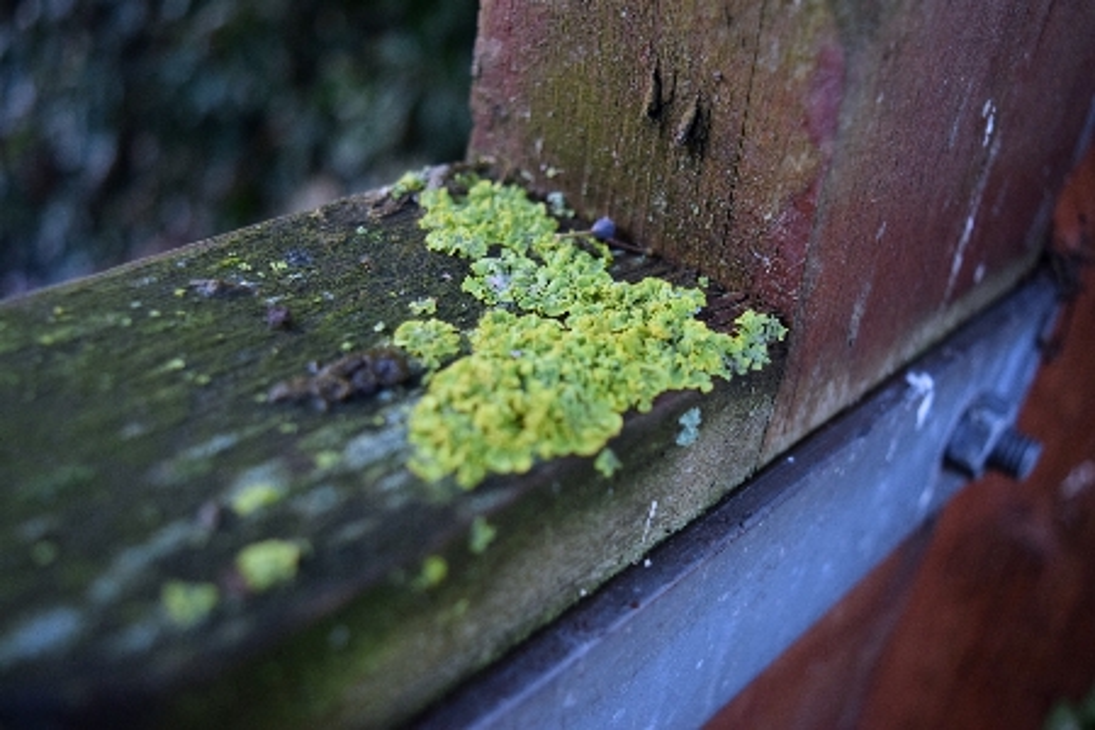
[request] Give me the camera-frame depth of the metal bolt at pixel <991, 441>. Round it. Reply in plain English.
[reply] The distance from the camera to the metal bolt at pixel <991, 441> is 38 centimetres.
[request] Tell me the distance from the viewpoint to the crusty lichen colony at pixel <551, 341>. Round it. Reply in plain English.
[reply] In this image, the depth of the crusty lichen colony at pixel <551, 341> is roughly 26 centimetres.
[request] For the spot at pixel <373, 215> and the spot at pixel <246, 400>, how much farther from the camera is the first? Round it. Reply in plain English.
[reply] The additional distance from the camera to the spot at pixel <373, 215>, beyond the spot at pixel <246, 400>, is 6 centimetres.
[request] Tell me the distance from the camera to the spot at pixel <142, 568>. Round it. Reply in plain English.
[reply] Measured from the camera, the spot at pixel <142, 568> is 21 centimetres away.
